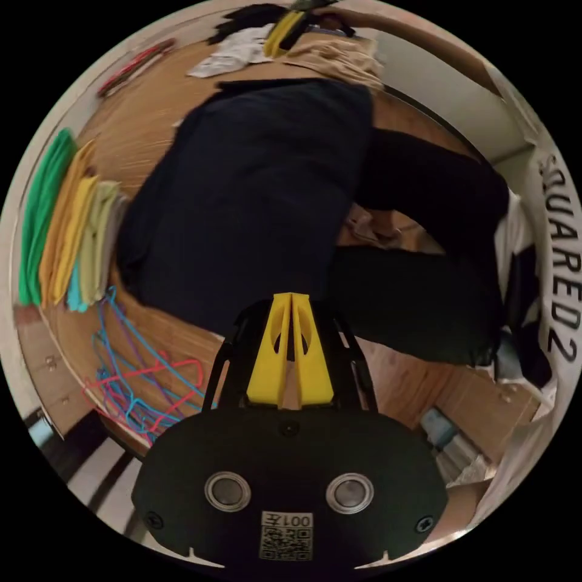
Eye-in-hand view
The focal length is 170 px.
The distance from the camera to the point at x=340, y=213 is 23.1 centimeters.
